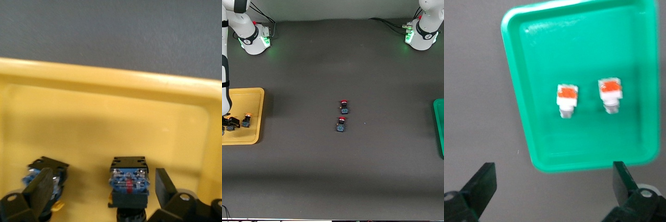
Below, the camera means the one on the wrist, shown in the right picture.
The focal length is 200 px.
Query: Is the green tray at pixel <516, 75> to the gripper's left or to its right?
Result: left
Query: Distance the end effector must still advance to come level with the green tray at pixel <516, 75>? Give it in millimetres. Number only.
Result: 218
